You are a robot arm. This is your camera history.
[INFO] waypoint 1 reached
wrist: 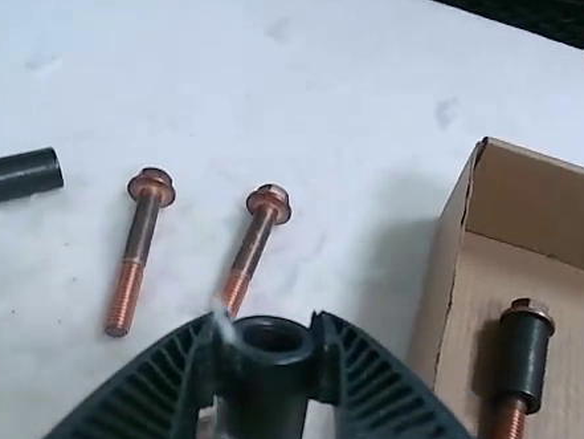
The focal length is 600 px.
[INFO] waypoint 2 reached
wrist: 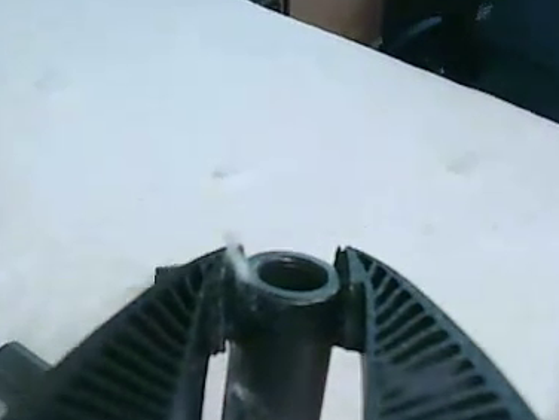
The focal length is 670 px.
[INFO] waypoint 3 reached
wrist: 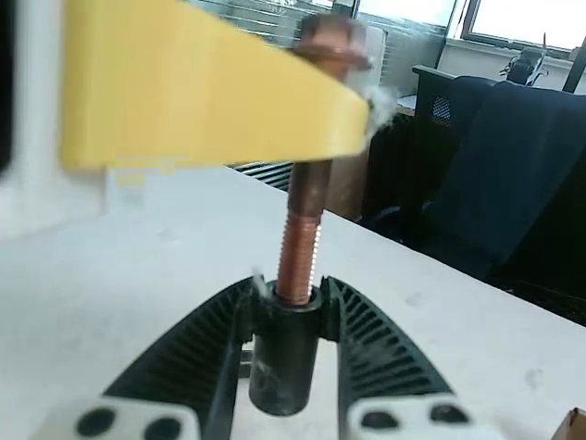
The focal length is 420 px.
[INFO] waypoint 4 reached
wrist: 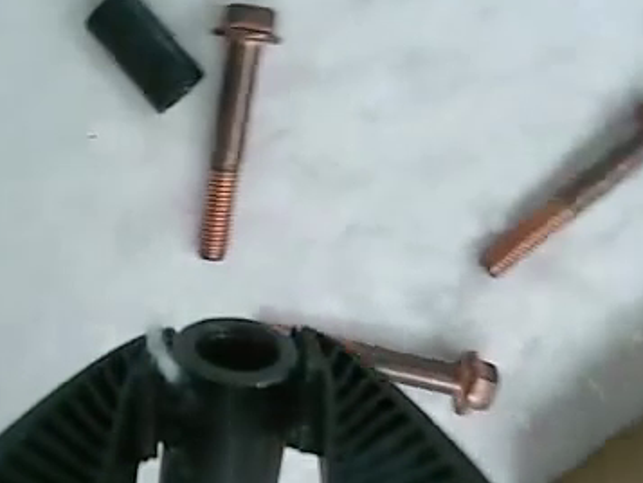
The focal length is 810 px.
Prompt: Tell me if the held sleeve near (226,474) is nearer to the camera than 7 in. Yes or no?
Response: yes

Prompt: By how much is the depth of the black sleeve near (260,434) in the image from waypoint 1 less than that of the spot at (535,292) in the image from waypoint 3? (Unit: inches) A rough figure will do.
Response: 23 in

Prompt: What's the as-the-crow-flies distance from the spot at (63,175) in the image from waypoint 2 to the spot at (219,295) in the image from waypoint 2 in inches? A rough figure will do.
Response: ~10 in

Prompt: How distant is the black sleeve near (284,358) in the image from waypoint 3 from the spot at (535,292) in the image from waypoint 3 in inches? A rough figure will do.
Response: ~28 in

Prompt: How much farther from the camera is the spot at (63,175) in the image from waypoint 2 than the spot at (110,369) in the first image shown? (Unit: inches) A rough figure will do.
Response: 5 in

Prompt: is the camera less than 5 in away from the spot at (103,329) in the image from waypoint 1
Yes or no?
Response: no

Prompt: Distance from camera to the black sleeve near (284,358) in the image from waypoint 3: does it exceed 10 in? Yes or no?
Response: no

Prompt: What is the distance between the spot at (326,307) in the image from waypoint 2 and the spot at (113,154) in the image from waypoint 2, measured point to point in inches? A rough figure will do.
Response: ~10 in

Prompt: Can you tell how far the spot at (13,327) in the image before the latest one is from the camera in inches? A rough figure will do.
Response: ~11 in

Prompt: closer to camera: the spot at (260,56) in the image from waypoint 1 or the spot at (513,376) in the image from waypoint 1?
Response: the spot at (513,376) in the image from waypoint 1

